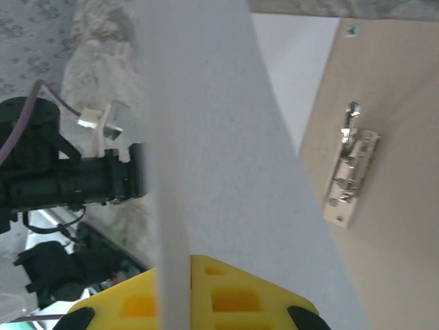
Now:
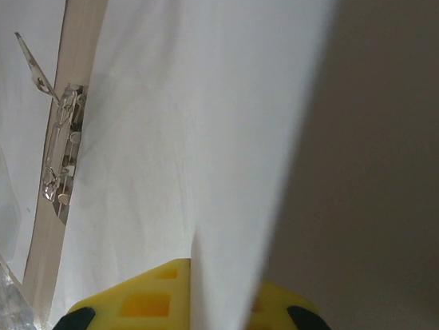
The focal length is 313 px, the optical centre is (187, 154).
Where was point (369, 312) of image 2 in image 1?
out of view
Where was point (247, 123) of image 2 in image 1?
out of view
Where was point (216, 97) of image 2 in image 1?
out of view
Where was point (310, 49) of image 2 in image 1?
out of view
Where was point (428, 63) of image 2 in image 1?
out of view
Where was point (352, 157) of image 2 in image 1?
out of view
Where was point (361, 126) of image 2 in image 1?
out of view
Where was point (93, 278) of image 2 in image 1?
[361, 255]
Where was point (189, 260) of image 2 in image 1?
on the gripper
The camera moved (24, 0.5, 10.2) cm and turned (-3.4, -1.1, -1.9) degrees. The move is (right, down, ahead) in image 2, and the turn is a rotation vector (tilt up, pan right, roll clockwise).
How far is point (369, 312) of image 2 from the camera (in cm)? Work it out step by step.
Match in image 1: out of view, so can't triangulate
Estimated depth ≈ 10.4 cm
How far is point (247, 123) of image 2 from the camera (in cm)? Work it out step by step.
Match in image 1: out of view, so can't triangulate
Estimated depth ≈ 13.3 cm
